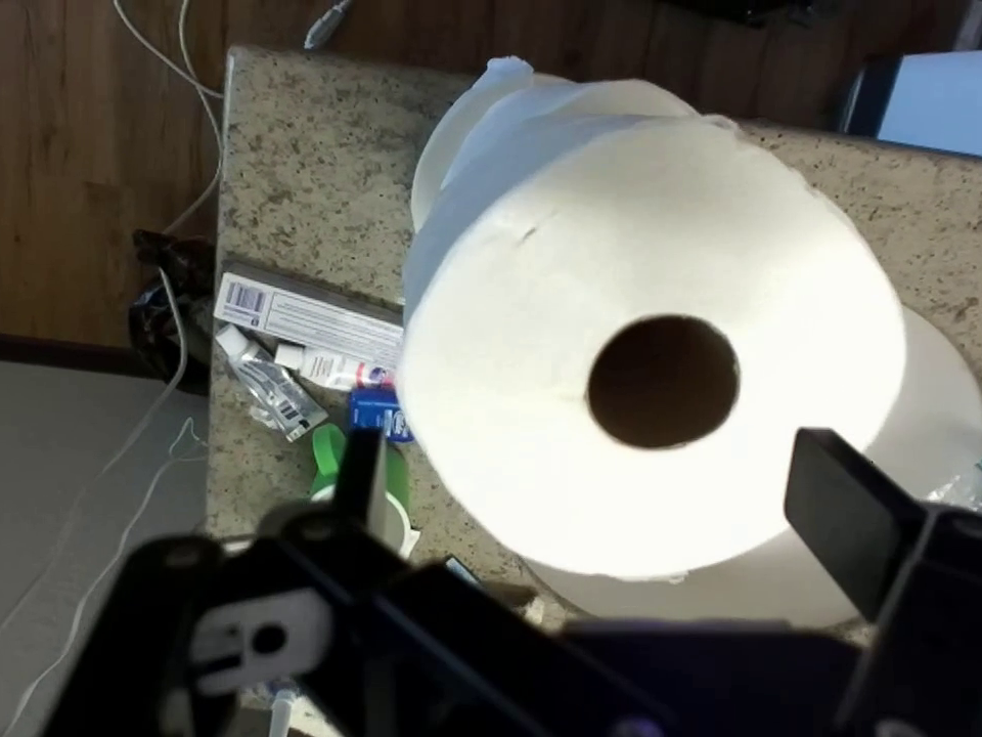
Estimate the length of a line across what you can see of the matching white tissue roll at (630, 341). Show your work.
Physical span ≈ 12.3 cm
Opposite edges: (466, 507), (797, 173)
Span in the image = sqrt((797 - 466)^2 + (507 - 173)^2) = 470 px
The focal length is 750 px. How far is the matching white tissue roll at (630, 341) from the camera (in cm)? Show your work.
Distance = focal length * physical span / span in the image = 750 * 12.3 / 470 = 19.6 cm
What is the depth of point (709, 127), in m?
0.18
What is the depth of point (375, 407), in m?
0.56
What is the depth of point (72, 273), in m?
1.37
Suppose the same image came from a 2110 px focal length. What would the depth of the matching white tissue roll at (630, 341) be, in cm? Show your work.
Distance = focal length * physical span / span in the image = 2110 * 12.3 / 470 = 55.2 cm
